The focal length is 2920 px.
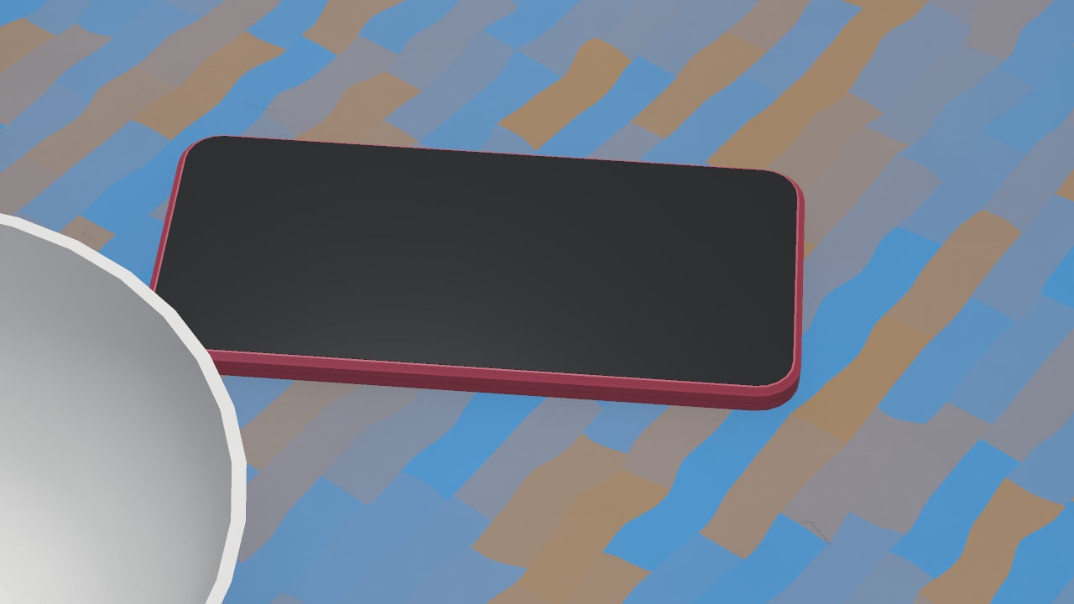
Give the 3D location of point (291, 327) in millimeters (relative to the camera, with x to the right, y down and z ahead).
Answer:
(-57, 6, 682)

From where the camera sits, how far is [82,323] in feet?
2.09

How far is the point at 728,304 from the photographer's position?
68.9 centimetres

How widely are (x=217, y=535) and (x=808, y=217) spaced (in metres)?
0.20

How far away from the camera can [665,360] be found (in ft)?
2.22

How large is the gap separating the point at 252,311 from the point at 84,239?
0.178 feet

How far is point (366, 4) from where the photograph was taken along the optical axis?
772 millimetres

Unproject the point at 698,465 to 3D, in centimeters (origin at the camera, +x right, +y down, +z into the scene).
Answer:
(3.7, 3.7, 66.6)

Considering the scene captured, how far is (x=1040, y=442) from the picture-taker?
0.67m

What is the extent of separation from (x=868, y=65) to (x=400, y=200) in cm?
13.4

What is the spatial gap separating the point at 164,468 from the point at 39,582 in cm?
4.0

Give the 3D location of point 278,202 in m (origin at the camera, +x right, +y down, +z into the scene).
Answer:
(-0.063, -0.024, 0.710)

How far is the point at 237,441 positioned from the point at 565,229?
13.6 centimetres

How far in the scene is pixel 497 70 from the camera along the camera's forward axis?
0.76 meters

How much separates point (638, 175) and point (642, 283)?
1.44 inches

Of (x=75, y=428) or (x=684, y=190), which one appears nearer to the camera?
(x=75, y=428)

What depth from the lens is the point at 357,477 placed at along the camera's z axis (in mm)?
662

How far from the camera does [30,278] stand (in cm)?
64.2

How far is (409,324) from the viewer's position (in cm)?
68.3

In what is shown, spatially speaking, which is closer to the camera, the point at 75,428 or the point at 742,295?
the point at 75,428

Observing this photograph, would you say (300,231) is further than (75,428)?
Yes
